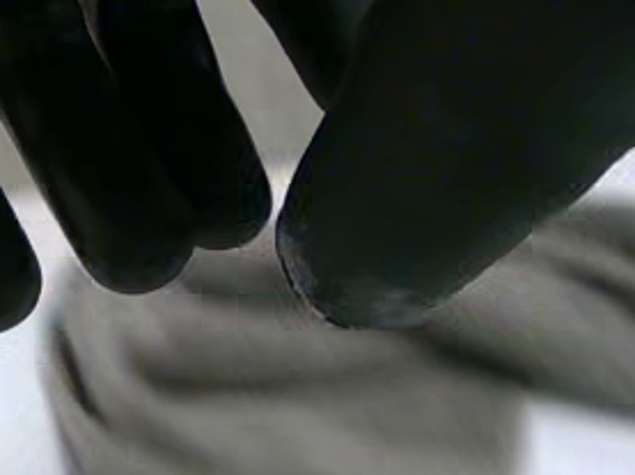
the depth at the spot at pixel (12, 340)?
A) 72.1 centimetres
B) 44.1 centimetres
B
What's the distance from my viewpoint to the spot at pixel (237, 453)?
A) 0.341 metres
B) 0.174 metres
A
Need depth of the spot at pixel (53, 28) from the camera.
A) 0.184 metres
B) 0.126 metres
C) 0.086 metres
B
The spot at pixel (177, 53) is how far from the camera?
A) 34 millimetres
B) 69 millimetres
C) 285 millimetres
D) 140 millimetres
D
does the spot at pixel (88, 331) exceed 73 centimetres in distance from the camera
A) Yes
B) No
B
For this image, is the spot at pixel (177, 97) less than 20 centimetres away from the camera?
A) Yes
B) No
A
